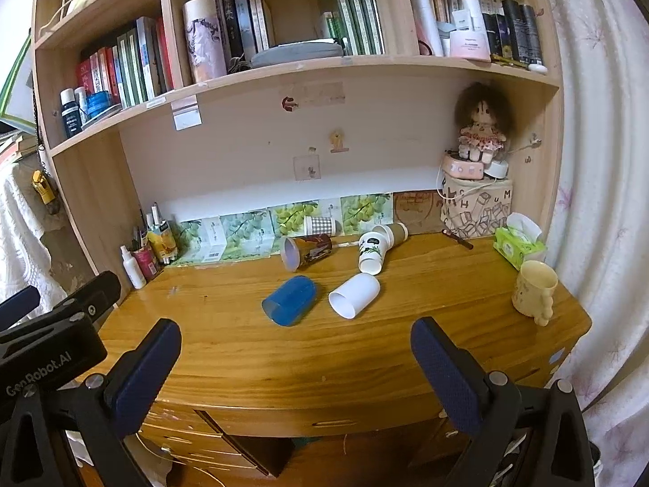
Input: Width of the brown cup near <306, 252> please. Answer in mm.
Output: 74 mm
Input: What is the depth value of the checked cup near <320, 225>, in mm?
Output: 827 mm
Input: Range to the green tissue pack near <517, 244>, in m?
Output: 0.501 m
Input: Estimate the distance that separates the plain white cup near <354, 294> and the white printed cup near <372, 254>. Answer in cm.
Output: 13.7 cm
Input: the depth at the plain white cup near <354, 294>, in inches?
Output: 19.7 in
